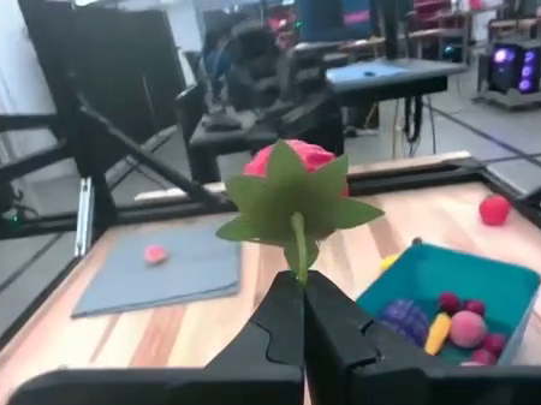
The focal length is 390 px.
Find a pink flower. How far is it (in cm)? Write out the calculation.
Position in the image: (289, 161)
Opposite edges: (255, 242), (347, 160)
Span in the image = sqrt((347 - 255)**2 + (242 - 160)**2) = 123 px
Physical span ~ 3.4 cm
Depth = focal length * physical span / span in the image = 390 * 3.4 / 123 = 10.8 cm
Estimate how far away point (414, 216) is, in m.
0.64
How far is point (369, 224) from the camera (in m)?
0.64
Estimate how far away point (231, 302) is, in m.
0.51
